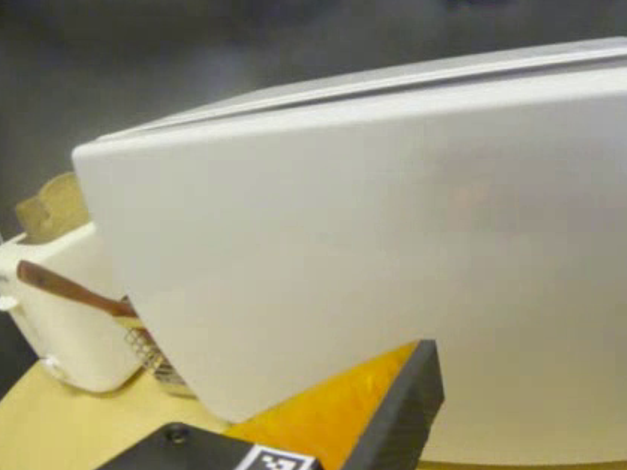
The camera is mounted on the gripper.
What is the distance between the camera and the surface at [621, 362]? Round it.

about 16 cm

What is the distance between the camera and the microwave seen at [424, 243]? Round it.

about 17 cm

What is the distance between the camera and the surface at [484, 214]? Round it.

about 15 cm

